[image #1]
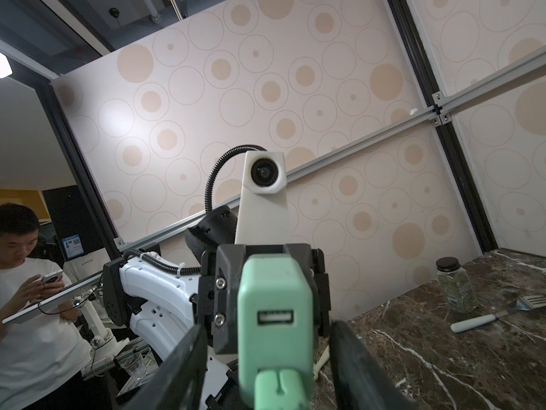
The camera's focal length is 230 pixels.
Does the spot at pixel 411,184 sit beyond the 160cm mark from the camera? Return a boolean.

false

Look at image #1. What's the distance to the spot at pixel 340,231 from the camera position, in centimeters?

70.7cm

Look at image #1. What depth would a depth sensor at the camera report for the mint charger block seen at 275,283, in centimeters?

8.0cm

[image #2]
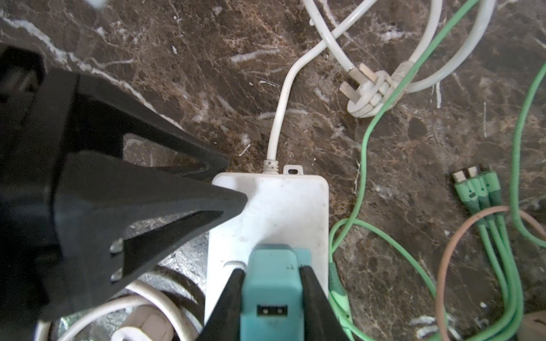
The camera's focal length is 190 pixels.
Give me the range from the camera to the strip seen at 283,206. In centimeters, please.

12.3cm

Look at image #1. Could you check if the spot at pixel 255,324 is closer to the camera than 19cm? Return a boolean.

true

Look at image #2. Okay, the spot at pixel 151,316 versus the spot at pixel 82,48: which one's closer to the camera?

the spot at pixel 151,316

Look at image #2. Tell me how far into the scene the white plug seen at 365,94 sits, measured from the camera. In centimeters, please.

13.8cm

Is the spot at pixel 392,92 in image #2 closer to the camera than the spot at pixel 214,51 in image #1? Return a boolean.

true

